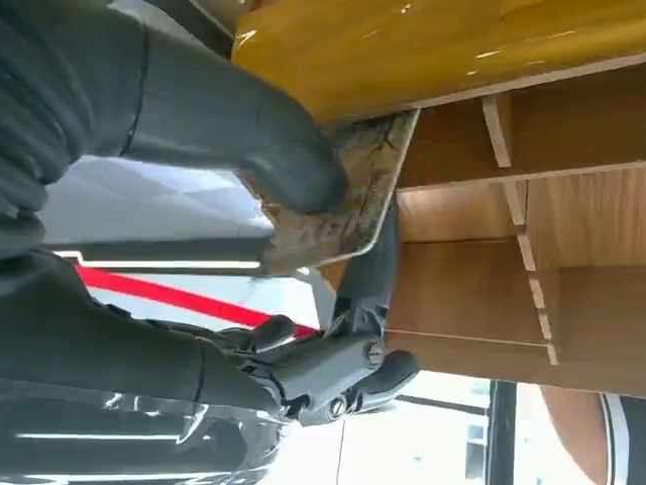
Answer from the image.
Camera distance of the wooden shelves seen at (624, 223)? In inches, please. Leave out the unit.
7
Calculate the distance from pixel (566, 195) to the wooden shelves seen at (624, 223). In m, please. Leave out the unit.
0.03
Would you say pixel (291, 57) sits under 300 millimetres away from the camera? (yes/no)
yes
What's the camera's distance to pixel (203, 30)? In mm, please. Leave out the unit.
186
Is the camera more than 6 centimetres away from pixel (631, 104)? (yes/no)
yes
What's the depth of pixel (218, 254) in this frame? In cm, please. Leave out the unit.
353
